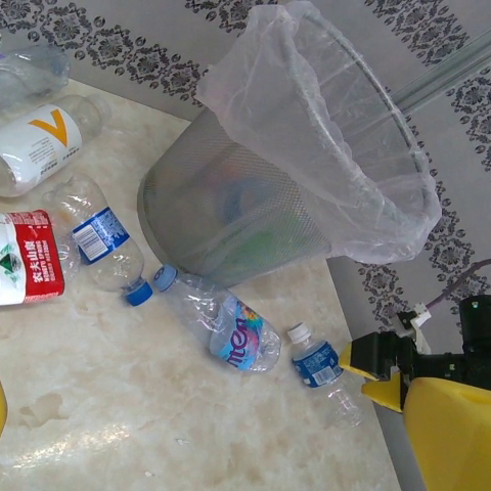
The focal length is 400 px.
Input: If the white-labelled bottle seen at (14, 158) tows the blue cap seen at (166, 275) behind it, which way is the pair heading in the image, left or right?
Output: Left.
Input: Sweeping across the picture rightward, which of the white-labelled bottle seen at (14, 158) or the blue cap seen at (166, 275) gets touched first?
Output: The white-labelled bottle.
